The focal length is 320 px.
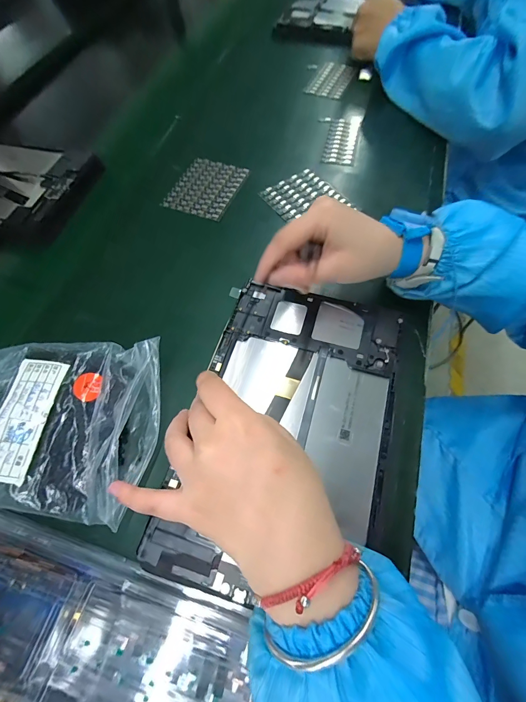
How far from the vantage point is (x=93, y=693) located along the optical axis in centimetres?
17.5

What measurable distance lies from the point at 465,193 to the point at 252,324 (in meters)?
0.508

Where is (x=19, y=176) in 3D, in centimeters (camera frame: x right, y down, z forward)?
(-29.7, -21.2, 39.1)

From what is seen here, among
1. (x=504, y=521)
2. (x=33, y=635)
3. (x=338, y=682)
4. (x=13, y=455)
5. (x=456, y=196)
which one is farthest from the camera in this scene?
(x=456, y=196)

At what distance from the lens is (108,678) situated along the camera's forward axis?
17.8 centimetres

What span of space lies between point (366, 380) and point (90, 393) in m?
0.234

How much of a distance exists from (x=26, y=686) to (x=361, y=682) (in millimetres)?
180

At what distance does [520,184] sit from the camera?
513 mm

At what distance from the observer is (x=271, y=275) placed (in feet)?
0.842

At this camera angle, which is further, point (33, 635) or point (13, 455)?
point (13, 455)

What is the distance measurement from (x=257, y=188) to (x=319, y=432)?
31.7 centimetres

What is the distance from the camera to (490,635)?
0.269m

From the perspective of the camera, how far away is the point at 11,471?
0.788 ft

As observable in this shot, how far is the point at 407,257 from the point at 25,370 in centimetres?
32.9

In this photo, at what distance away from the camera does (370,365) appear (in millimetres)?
265

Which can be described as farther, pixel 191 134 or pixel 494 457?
pixel 191 134

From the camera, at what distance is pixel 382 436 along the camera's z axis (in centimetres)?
24.1

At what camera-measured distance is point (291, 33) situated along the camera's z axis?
0.571 metres

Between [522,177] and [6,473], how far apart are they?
0.746 metres

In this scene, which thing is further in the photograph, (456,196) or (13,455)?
(456,196)

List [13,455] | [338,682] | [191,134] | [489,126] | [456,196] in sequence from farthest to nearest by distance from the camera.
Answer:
[191,134] → [456,196] → [489,126] → [13,455] → [338,682]

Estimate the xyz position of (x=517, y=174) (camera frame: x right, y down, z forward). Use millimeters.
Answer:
(396, -275, 501)

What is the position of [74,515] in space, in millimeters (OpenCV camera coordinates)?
(-141, 123, 241)
